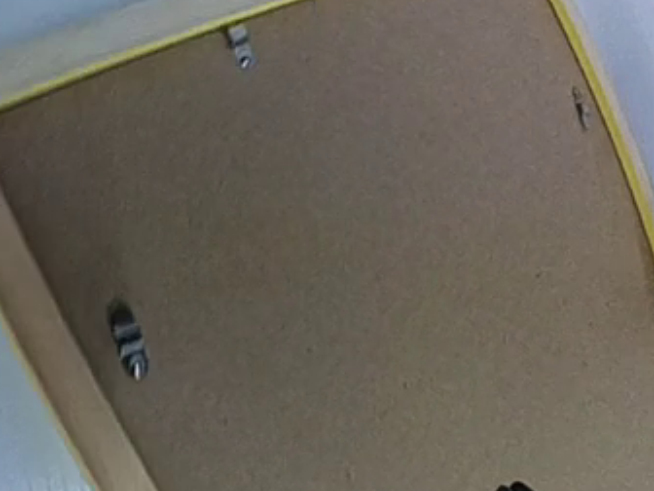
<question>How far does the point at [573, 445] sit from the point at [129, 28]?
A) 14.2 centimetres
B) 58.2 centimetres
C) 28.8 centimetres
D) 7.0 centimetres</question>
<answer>C) 28.8 centimetres</answer>
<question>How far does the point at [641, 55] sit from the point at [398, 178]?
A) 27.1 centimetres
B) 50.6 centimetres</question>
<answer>A) 27.1 centimetres</answer>
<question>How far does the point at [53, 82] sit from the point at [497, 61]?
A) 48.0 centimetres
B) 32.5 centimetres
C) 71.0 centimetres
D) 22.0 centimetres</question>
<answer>D) 22.0 centimetres</answer>
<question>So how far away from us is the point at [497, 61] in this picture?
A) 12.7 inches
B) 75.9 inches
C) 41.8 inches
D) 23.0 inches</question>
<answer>A) 12.7 inches</answer>
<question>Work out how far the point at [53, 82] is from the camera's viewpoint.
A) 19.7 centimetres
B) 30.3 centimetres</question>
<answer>A) 19.7 centimetres</answer>
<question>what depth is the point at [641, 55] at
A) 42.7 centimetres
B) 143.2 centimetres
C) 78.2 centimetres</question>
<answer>A) 42.7 centimetres</answer>
